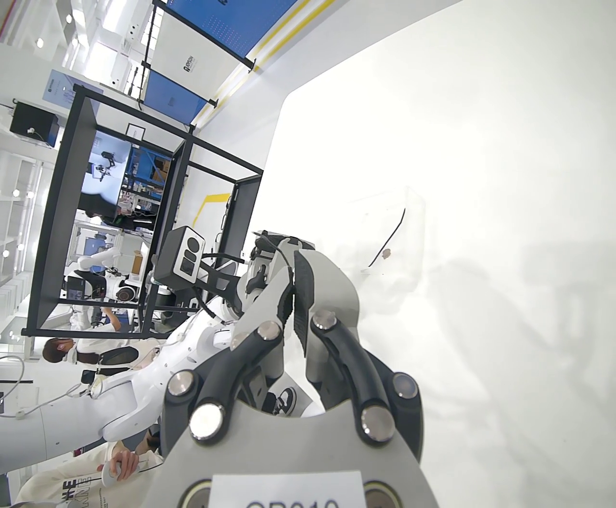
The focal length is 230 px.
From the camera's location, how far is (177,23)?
234.6 cm

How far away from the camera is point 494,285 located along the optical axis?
0.207 metres

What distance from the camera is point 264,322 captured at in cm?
8.8

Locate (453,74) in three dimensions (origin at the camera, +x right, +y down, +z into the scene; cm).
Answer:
(20.0, -22.8, 27.5)

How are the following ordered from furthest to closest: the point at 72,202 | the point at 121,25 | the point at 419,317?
the point at 121,25
the point at 72,202
the point at 419,317

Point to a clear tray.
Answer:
[420,211]

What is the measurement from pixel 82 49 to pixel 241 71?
289.5 cm

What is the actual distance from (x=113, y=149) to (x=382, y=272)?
447.9cm

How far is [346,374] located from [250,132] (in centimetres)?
267.2

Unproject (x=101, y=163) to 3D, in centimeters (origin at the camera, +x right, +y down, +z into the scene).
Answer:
(-294.5, -130.1, 330.6)

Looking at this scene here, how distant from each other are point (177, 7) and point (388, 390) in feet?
11.157

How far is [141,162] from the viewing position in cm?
350.4

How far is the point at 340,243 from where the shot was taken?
0.369 metres

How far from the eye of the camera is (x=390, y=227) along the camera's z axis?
12.03 inches

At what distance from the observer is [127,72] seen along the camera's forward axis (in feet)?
11.996

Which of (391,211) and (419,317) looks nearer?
(419,317)

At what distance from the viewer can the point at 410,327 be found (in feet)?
0.855

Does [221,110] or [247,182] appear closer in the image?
[247,182]
